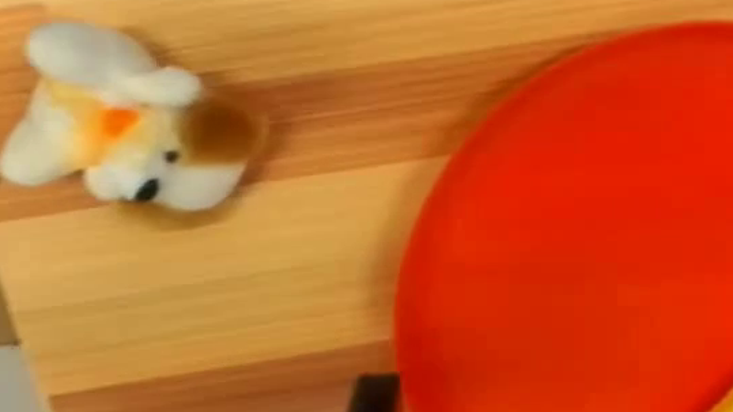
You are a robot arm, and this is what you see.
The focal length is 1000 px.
Of the small plush dog seen at (135, 127) and the spot at pixel (297, 312), the one with the larger depth is the spot at pixel (297, 312).
In camera coordinates, the spot at pixel (366, 400) has a depth of 0.144 m.
The camera sees the spot at pixel (512, 150) at a depth of 0.313 m.
